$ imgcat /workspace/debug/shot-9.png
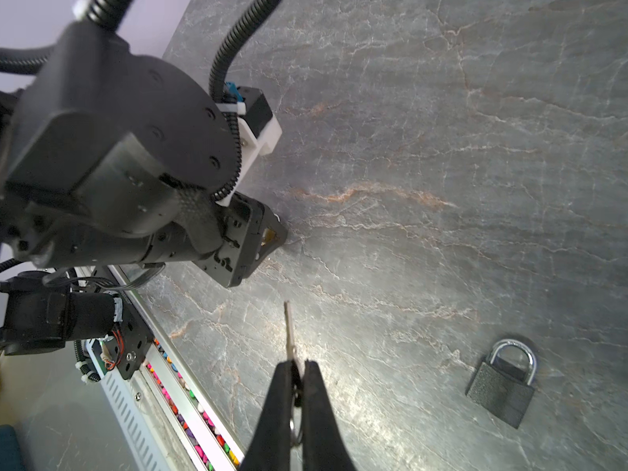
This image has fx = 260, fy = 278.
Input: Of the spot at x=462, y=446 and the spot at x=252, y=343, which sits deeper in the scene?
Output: The spot at x=252, y=343 is farther.
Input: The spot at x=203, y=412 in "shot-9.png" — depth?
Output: Looks like 0.309 m.
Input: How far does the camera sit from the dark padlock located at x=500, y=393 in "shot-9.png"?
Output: About 0.197 m.
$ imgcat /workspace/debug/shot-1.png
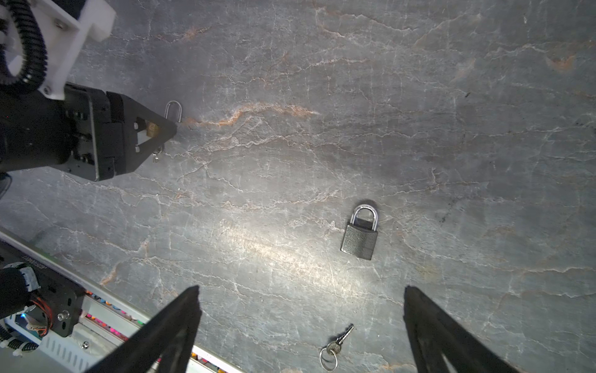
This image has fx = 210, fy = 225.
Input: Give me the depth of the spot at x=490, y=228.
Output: 0.199 m or so.
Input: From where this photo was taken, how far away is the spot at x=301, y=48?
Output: That's 0.231 m.
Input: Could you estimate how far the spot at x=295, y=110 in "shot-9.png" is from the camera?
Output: Approximately 0.333 m.
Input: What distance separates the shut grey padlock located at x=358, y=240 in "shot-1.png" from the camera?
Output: Close to 0.210 m.
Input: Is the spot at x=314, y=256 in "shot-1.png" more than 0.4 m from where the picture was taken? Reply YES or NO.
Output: NO.
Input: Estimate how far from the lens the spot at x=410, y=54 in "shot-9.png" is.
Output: About 0.285 m.
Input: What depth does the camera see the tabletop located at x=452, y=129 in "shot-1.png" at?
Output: Depth: 0.203 m.
